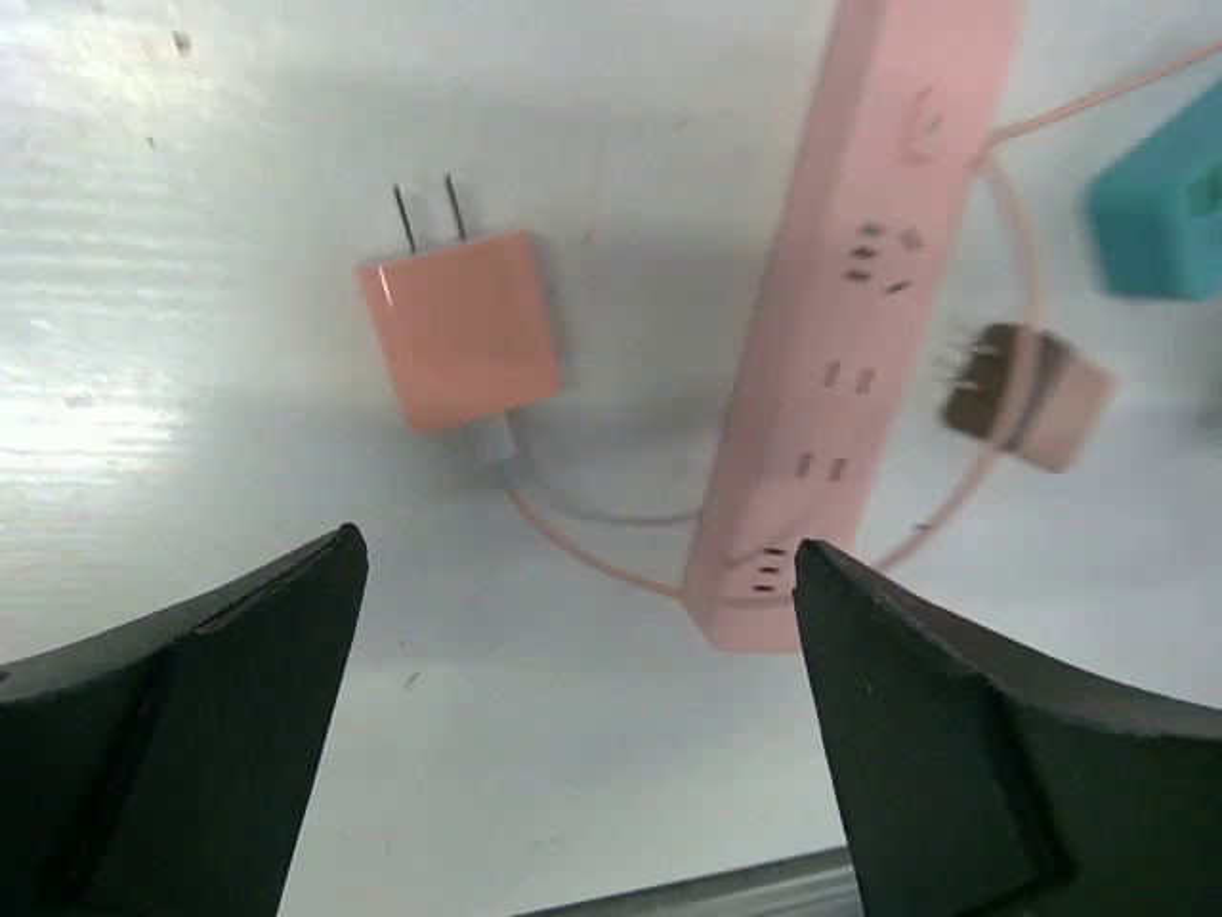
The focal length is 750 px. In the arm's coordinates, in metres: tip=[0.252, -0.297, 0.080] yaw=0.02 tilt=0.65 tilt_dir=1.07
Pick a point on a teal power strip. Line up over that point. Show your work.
Teal power strip: at (1156, 205)
Where the gripper would land: (499, 447)
Error right in the picture ≈ 0.213 m
Error up in the picture ≈ 0.069 m
Picture right, in the arm's axes = (cos(yaw), sin(yaw)) = (cos(0.02), sin(0.02)) = (1.000, 0.020)
Picture up, in the arm's axes = (-sin(yaw), cos(yaw)) = (-0.020, 1.000)
Move = error right × picture right + error up × picture up = 0.213 × (1.000, 0.020) + 0.069 × (-0.020, 1.000) = (0.212, 0.073) m
New position = tip + move = (0.252, -0.297) + (0.212, 0.073) = (0.464, -0.224) m
Length of the move = √(0.212² + 0.073²) = 0.224 m
Lined up already (within 0.02 m)? 0.224 ≥ 0.02, so no
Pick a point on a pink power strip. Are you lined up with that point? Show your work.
Pink power strip: at (919, 67)
Where the gripper would land: (499, 447)
Error right in the picture ≈ 0.110 m
Error up in the picture ≈ 0.102 m
Picture right, in the arm's axes = (cos(yaw), sin(yaw)) = (cos(0.02), sin(0.02)) = (1.000, 0.020)
Picture up, in the arm's axes = (-sin(yaw), cos(yaw)) = (-0.020, 1.000)
Move = error right × picture right + error up × picture up = 0.110 × (1.000, 0.020) + 0.102 × (-0.020, 1.000) = (0.108, 0.104) m
New position = tip + move = (0.252, -0.297) + (0.108, 0.104) = (0.360, -0.193) m
Length of the move = √(0.108² + 0.104²) = 0.150 m
Lined up (within 0.02 m)? 0.150 ≥ 0.02, so no
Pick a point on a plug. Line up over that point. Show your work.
Plug: at (461, 310)
Where the gripper would land: (499, 447)
Error right in the picture ≈ -0.012 m
Error up in the picture ≈ 0.041 m
Picture right, in the arm's axes = (cos(yaw), sin(yaw)) = (cos(0.02), sin(0.02)) = (1.000, 0.020)
Picture up, in the arm's axes = (-sin(yaw), cos(yaw)) = (-0.020, 1.000)
Move = error right × picture right + error up × picture up = -0.012 × (1.000, 0.020) + 0.041 × (-0.020, 1.000) = (-0.013, 0.041) m
New position = tip + move = (0.252, -0.297) + (-0.013, 0.041) = (0.239, -0.256) m
Length of the move = √((-0.013)² + 0.041²) = 0.043 m
Lined up already (within 0.02 m)? 0.043 ≥ 0.02, so no
